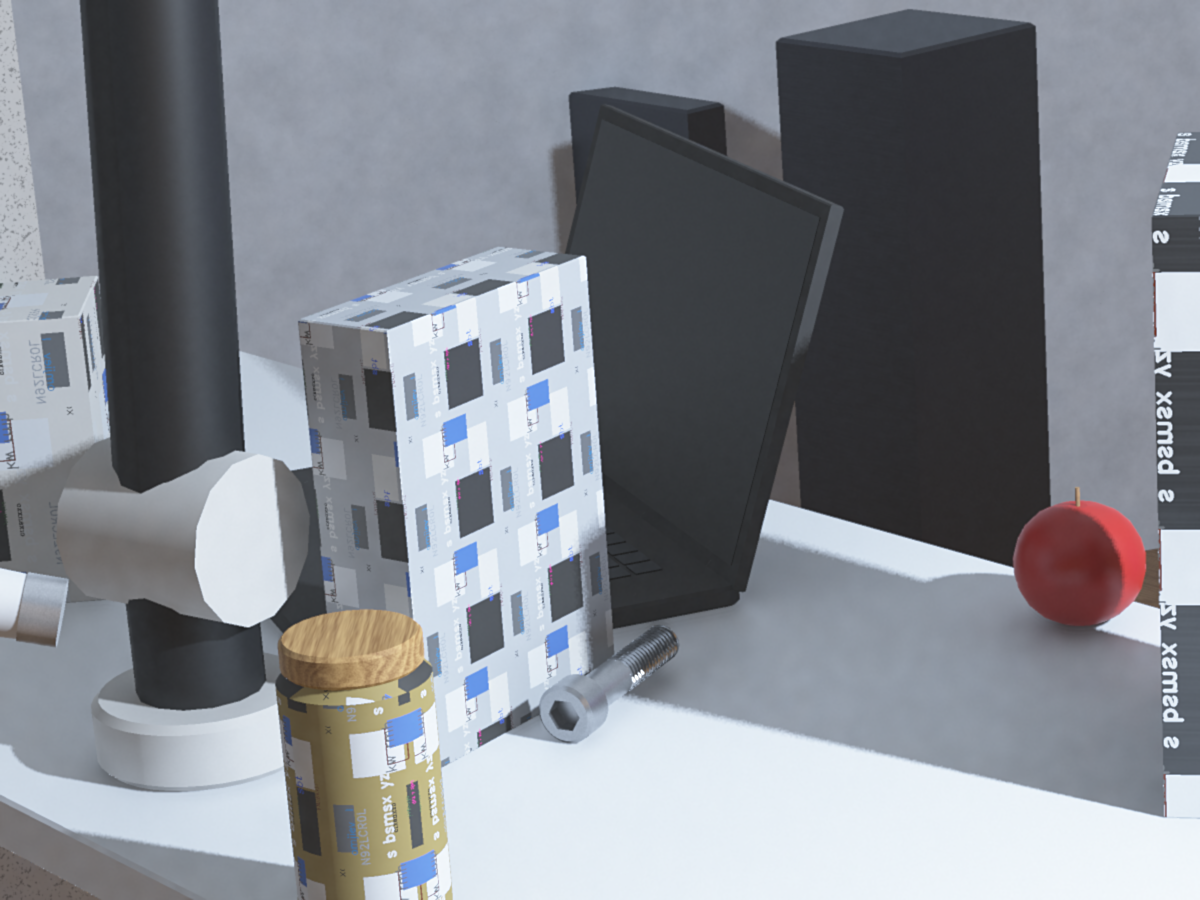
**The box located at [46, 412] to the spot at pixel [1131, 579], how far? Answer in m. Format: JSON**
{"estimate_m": 0.62}

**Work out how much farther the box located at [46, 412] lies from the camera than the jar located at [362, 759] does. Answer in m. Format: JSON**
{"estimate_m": 0.47}

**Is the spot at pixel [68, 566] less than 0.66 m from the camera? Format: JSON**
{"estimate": false}

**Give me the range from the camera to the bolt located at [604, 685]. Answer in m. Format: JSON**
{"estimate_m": 1.66}

